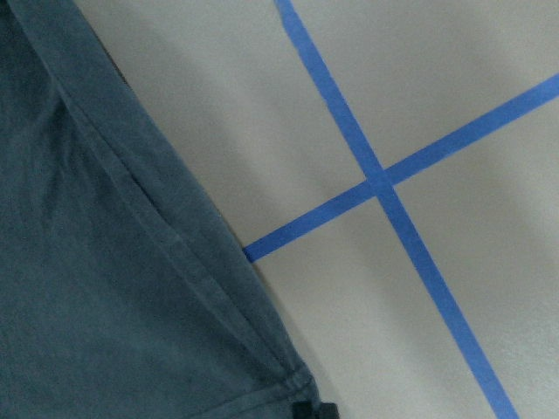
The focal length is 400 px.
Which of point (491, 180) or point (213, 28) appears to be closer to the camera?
point (491, 180)

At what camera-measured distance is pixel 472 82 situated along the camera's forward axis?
20.7 centimetres

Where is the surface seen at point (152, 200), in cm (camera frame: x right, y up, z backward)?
(-7.0, 0.4, -22.2)

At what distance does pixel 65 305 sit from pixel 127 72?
0.142 meters

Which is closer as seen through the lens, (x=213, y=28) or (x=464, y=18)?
(x=464, y=18)

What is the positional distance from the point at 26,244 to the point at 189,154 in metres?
0.112

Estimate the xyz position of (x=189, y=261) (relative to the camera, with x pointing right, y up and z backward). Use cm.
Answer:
(-4.9, -2.9, -21.8)

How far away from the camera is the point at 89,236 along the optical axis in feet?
0.763

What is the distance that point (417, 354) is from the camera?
0.715 ft

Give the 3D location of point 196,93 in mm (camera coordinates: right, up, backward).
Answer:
(-49, 66, -233)

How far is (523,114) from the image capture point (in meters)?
0.203

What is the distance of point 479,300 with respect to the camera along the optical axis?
21.1 centimetres

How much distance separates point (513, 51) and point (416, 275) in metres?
0.124

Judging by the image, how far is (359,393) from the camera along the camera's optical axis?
22.4 centimetres

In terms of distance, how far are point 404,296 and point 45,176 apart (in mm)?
214

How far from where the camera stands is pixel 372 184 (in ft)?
0.714

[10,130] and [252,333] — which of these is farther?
[10,130]

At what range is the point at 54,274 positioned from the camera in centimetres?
23.8

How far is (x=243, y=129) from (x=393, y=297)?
0.408 ft

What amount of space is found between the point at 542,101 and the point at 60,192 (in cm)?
26.4

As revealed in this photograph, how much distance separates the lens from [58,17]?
8.83 inches
